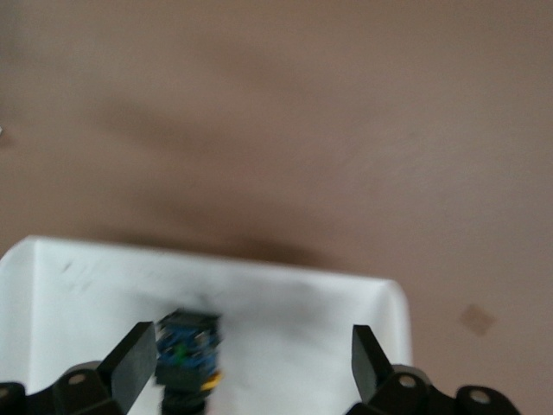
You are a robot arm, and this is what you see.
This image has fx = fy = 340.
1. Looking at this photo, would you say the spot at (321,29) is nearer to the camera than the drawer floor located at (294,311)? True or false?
false
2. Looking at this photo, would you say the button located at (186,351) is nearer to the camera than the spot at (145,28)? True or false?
true
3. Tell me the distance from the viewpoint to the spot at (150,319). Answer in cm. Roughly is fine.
25 centimetres
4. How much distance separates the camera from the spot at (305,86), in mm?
342 millimetres
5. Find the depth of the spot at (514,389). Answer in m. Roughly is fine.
0.34 metres
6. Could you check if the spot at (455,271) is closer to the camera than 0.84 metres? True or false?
true
